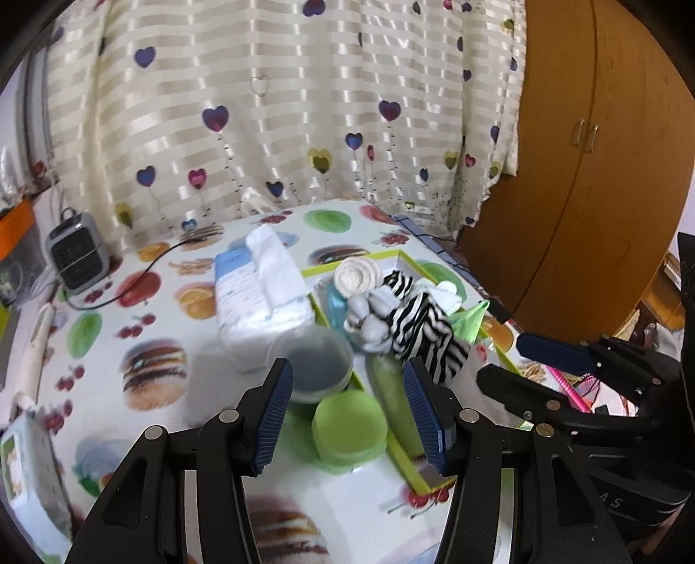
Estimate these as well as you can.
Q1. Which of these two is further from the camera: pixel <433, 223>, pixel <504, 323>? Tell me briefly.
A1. Probably pixel <433, 223>.

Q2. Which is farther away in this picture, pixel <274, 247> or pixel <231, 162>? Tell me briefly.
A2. Pixel <231, 162> sits farther back.

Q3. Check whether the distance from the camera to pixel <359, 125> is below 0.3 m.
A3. No

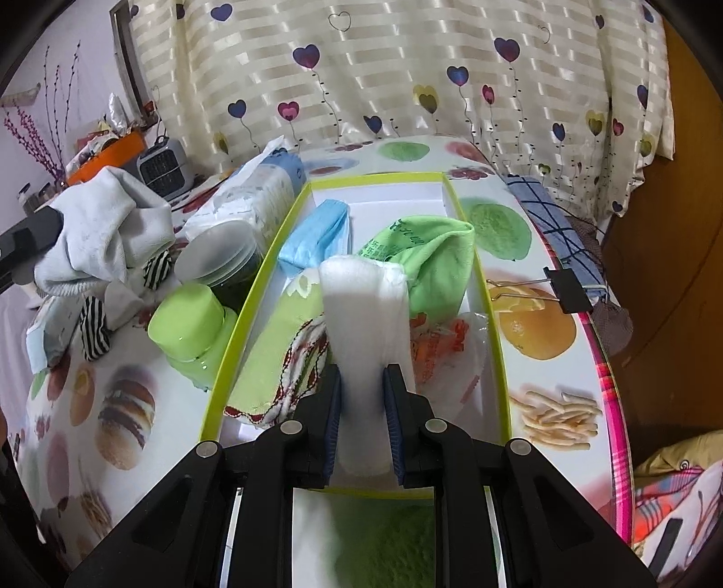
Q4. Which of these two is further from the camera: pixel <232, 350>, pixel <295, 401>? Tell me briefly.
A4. Probably pixel <232, 350>.

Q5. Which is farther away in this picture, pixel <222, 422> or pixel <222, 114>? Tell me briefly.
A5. Pixel <222, 114> sits farther back.

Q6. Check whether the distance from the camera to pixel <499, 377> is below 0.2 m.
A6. Yes

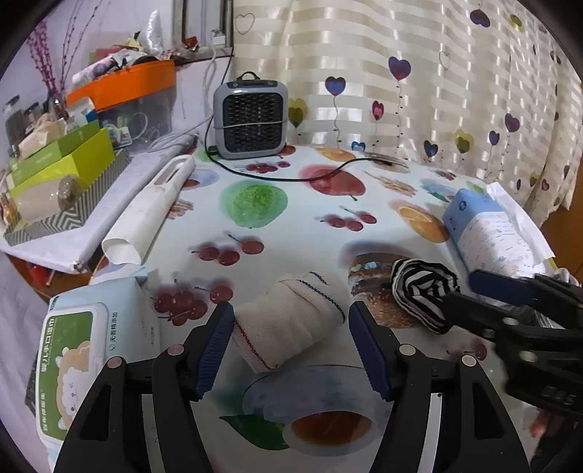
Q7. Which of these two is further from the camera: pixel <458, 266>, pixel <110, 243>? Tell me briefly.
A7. Probably pixel <458, 266>.

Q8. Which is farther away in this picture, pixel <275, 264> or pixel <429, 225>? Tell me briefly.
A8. Pixel <429, 225> sits farther back.

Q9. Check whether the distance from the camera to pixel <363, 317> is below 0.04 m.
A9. No

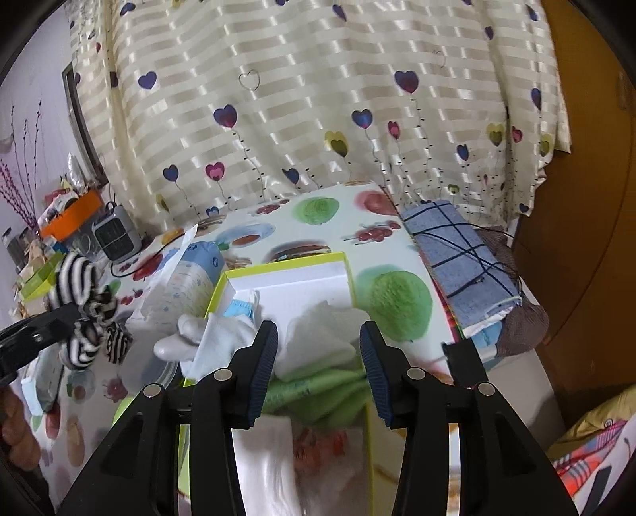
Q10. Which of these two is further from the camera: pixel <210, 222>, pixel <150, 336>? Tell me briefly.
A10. Probably pixel <210, 222>.

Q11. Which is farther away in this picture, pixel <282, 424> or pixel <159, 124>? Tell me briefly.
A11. Pixel <159, 124> sits farther back.

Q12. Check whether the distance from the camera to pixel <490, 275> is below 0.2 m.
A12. No

